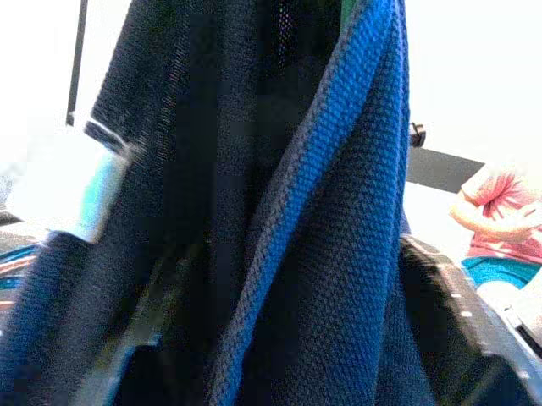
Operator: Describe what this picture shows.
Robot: A close-up of dark and bright blue textured fabric hanging in front of the camera, with a white tag at the left and part of a person in the background at the right.
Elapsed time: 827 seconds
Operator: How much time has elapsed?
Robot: 827 seconds have elapsed.
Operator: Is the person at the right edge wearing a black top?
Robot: No, the person's top is pink.
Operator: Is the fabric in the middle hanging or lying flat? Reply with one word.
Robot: Hanging
Operator: how far apart the shirt at (279, 211) and the spot at pixel (118, 146)
Robot: about 1.5 inches
Operator: How far away from the viewer does the shirt at (279, 211) sit?
Robot: about 2.4 inches
